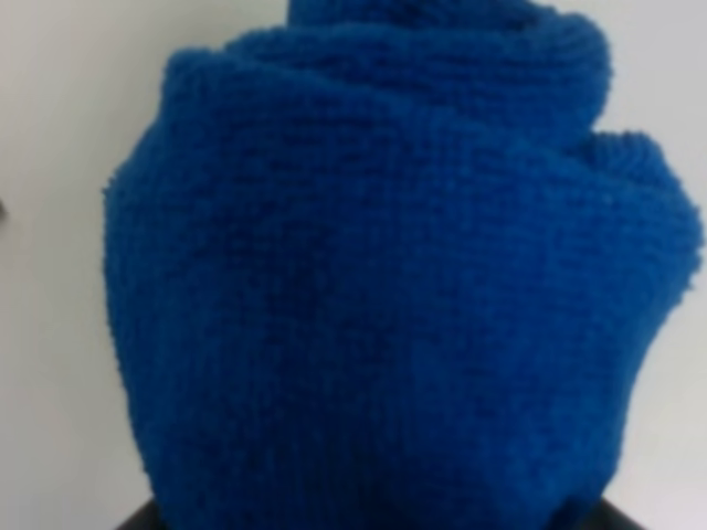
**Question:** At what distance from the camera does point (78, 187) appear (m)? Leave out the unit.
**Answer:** 0.371

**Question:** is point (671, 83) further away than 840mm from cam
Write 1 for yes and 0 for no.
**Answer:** 0

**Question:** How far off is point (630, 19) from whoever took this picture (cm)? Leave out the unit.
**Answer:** 35.6

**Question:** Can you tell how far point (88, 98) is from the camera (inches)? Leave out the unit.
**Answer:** 14.7

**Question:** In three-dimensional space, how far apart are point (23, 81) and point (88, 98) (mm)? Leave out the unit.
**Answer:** 38

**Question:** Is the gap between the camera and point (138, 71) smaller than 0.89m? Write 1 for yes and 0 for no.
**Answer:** 1

